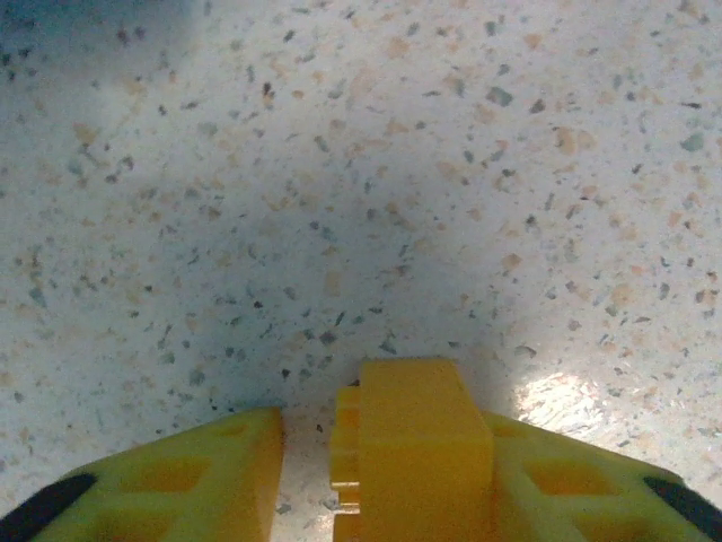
Between pixel (399, 203) and the yellow brick at (412, 452), the one that comes first in depth is the yellow brick at (412, 452).
In the real scene, pixel (25, 229) and the yellow brick at (412, 452) are separated by 8.5 centimetres, point to point.
Measured from the camera, pixel (414, 104) is 8.5 centimetres away.
